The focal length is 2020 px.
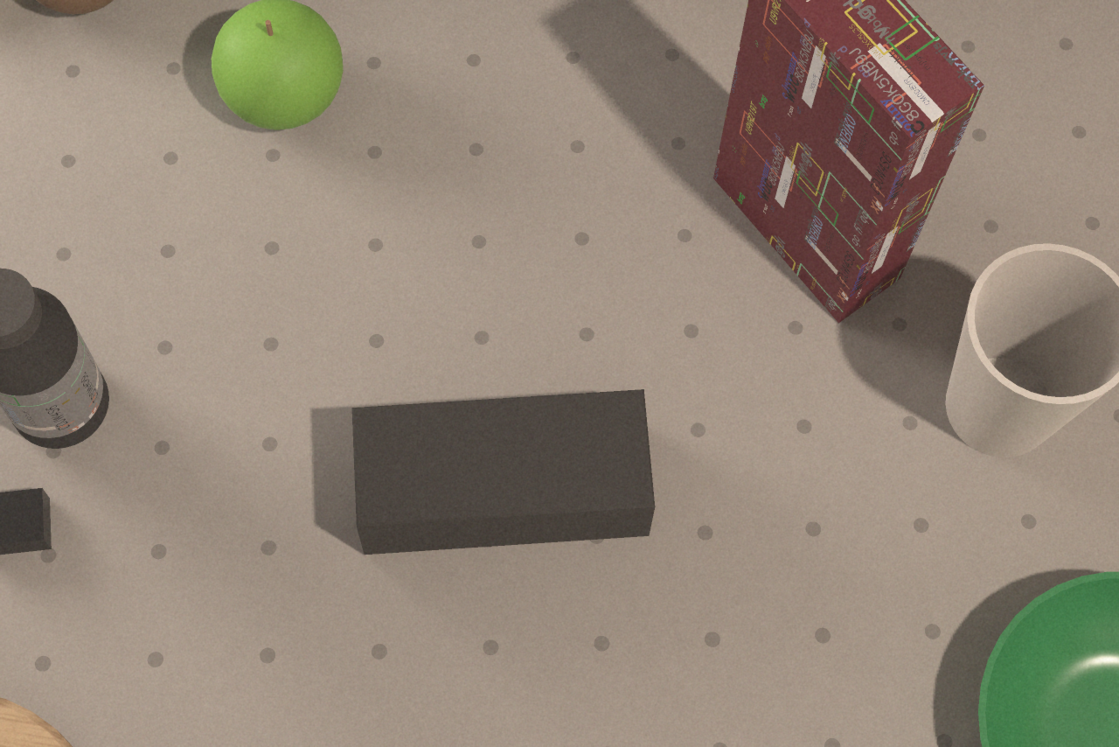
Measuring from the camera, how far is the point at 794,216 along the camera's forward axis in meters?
0.909

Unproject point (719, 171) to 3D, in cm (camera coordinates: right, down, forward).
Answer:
(7.5, -9.5, 95.3)

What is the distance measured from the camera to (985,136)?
0.977 m

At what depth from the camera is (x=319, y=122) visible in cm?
97.4

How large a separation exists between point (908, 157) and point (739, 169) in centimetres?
15.3

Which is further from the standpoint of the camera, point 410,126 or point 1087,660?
point 410,126

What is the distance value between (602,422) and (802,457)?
10.3 cm

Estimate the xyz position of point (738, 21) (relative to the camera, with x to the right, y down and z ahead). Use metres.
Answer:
(0.088, -0.173, 0.997)

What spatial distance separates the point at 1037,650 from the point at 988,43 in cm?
30.7

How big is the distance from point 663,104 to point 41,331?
32.4 cm

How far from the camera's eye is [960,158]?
38.28 inches

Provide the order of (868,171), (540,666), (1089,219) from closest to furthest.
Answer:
(868,171) → (540,666) → (1089,219)

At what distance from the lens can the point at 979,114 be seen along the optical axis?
98.1cm

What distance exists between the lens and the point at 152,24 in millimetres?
991

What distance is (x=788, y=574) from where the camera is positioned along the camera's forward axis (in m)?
0.898

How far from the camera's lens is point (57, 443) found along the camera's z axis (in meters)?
0.906

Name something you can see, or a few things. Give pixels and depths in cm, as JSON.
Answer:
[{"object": "cup", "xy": [1036, 345], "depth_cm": 91.3}]

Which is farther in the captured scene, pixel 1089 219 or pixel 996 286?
pixel 1089 219
